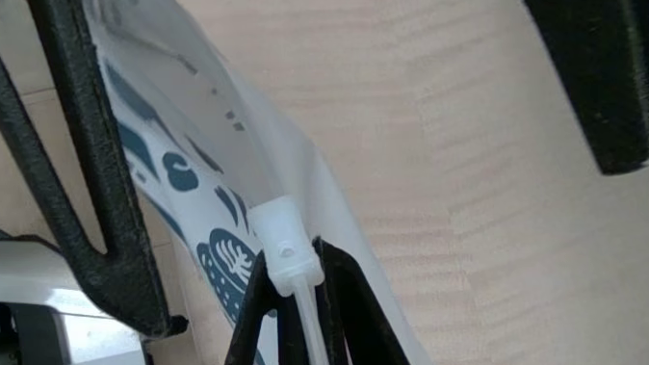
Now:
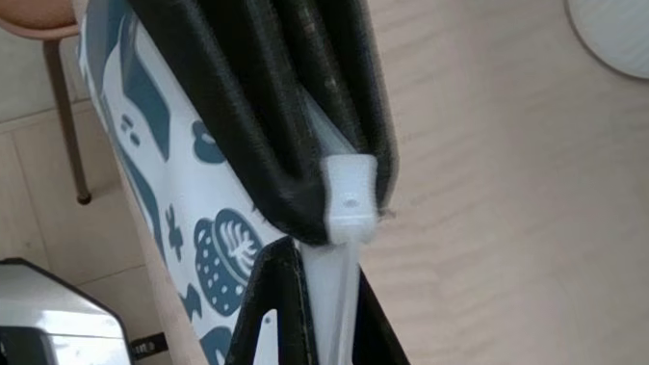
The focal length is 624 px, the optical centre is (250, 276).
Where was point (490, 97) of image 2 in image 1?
[532, 105]
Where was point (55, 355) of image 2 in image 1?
[66, 335]
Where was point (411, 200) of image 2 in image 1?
[448, 208]
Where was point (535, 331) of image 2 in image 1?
[566, 346]
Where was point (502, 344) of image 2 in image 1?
[532, 357]
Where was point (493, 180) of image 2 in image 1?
[531, 190]
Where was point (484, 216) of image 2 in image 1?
[521, 226]
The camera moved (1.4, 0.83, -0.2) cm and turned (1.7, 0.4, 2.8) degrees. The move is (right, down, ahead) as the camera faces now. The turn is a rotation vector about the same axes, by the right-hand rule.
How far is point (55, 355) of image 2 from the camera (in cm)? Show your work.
Same point in image 1: (66, 335)
Lens distortion: small
Corrected for the turn = (66, 335) rotated by (-1.7, -0.4, -2.8) degrees = (64, 363)
Parallax in x = 64 - 55 = 9 px, too small to triangulate
Depth by eye ≈ 80.8 cm
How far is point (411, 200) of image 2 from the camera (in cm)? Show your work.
Same point in image 1: (448, 208)
Lens distortion: small
Corrected for the turn = (448, 208) rotated by (-1.7, -0.4, -2.8) degrees = (440, 217)
Parallax in x = 440 - 411 = 29 px
Pixels from centre = 440 - 250 = 190 px
Depth = (focal length * move right - pixels from centre * move ahead) / parallax = (624 * 1.4 - 190 * (-0.2)) / 29 = (873.6 - (-38)) / 29 = 911.6 / 29 = 31.4 cm
